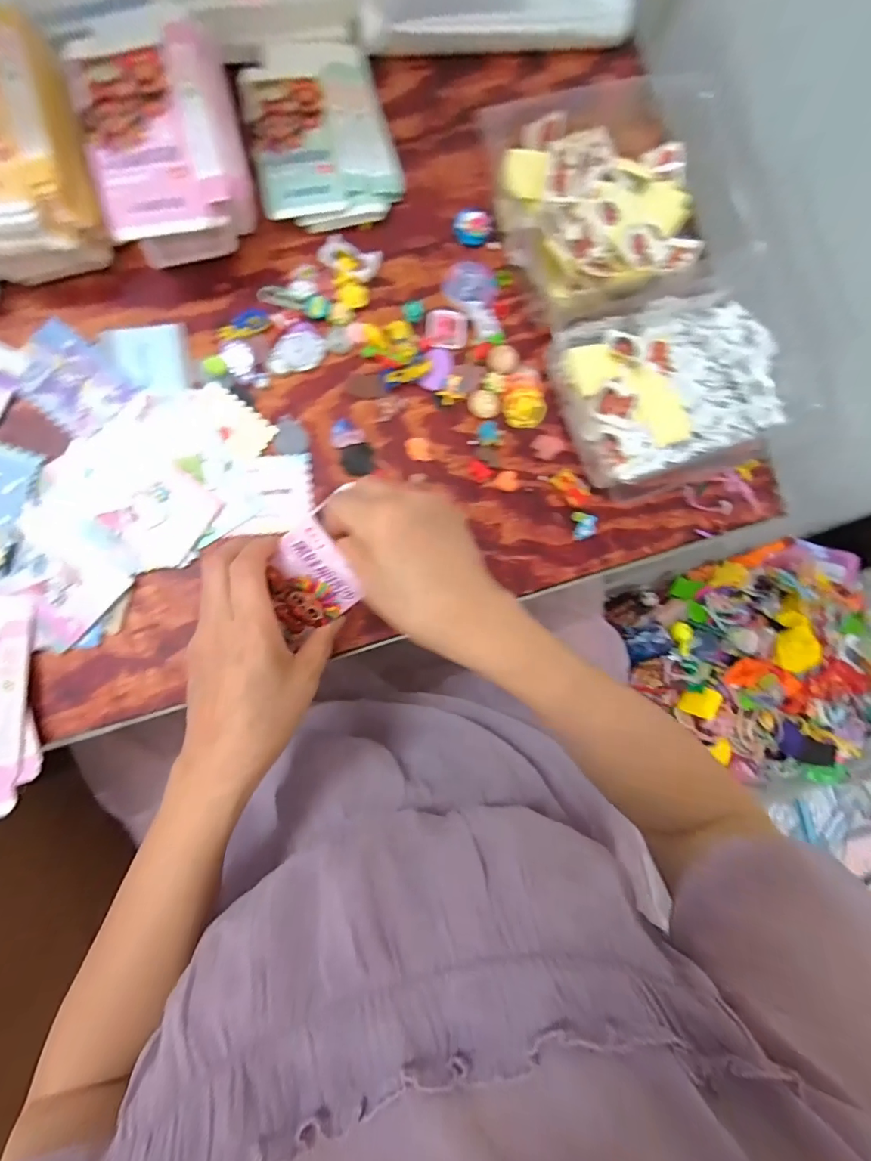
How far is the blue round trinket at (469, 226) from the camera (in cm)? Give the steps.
Endpoints: (452, 228), (492, 228)
Real span ≈ 3.5 cm
Span in the image = 492 - 452 = 40 px
Focal length ≈ 480 px
Distance = focal length · real span / span in the image = 480 · 3.5 / 40 = 42.0 cm
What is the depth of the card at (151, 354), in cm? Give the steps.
Endpoints: (100, 346), (188, 346)
Real span ≈ 7.0 cm
Span in the image = 188 - 100 = 88 px
Distance = focal length · real span / span in the image = 480 · 7.0 / 88 = 38.2 cm
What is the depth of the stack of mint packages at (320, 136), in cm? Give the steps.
Endpoints: (298, 42), (340, 229)
Real span ≈ 16.0 cm
Span in the image = √((340 - 298)² + (229 - 42)²) = 192 px
Distance = focal length · real span / span in the image = 480 · 16.0 / 192 = 40.0 cm
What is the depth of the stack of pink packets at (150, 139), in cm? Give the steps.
Endpoints: (130, 16), (196, 262)
Real span ≈ 19.0 cm
Span in the image = √((196 - 130)² + (262 - 16)²) = 255 px
Distance = focal length · real span / span in the image = 480 · 19.0 / 255 = 35.8 cm
